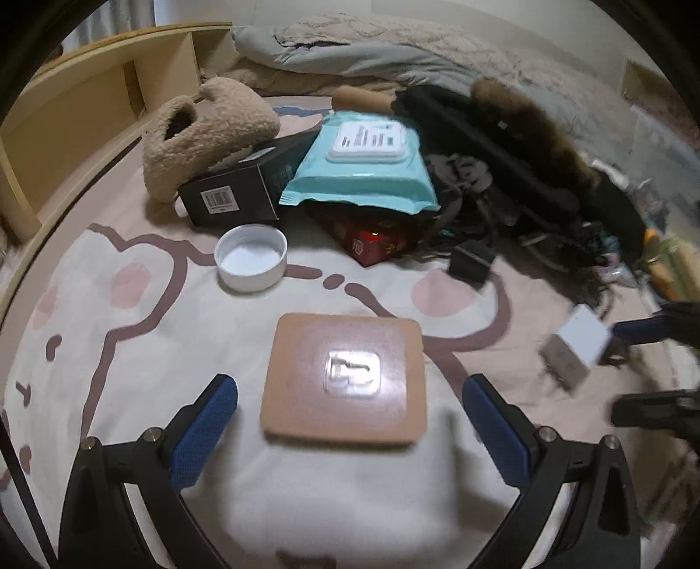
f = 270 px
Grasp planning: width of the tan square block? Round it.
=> Approx. 3 inches
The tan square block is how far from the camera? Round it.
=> Approx. 5 inches
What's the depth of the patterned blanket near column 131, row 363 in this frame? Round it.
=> Approx. 5 inches
